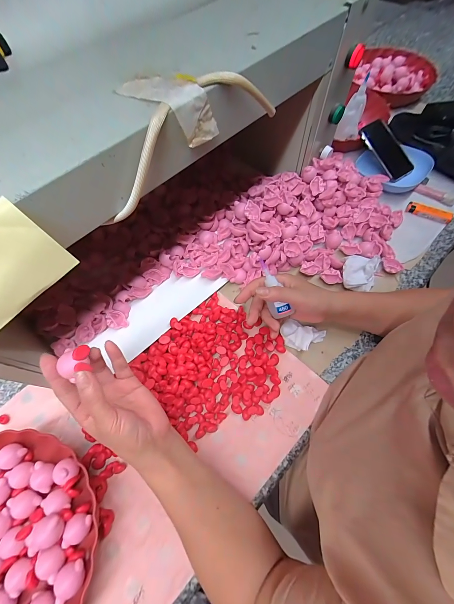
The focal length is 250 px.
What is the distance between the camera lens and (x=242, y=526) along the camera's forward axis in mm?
273

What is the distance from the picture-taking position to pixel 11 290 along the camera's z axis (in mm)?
211

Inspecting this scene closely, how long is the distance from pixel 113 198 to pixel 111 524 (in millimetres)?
390

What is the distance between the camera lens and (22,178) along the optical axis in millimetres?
200

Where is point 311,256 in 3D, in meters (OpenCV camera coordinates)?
(0.155, -0.083, 0.465)

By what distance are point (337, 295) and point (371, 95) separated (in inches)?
22.73

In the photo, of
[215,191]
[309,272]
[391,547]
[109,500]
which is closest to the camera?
[391,547]

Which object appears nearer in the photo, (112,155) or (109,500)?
(112,155)

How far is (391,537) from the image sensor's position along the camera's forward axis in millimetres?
160

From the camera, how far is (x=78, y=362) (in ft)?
0.833

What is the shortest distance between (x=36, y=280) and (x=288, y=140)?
50.0cm

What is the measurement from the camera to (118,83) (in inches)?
10.04

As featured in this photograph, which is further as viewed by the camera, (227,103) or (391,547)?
(227,103)

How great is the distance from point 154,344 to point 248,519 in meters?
0.255

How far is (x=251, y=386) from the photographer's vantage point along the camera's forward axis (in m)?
0.383

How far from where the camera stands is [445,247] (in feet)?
1.583

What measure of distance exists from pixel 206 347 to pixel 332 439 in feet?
0.687

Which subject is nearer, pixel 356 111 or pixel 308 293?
pixel 308 293

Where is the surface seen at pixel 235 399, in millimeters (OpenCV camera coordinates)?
(13, 143, 369)

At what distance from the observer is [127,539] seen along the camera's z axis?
1.027 feet

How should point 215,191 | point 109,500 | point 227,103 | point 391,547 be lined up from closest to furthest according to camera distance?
1. point 391,547
2. point 227,103
3. point 109,500
4. point 215,191

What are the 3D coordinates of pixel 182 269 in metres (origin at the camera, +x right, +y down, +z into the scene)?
(-0.078, -0.057, 0.445)

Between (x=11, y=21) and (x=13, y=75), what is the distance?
0.795ft
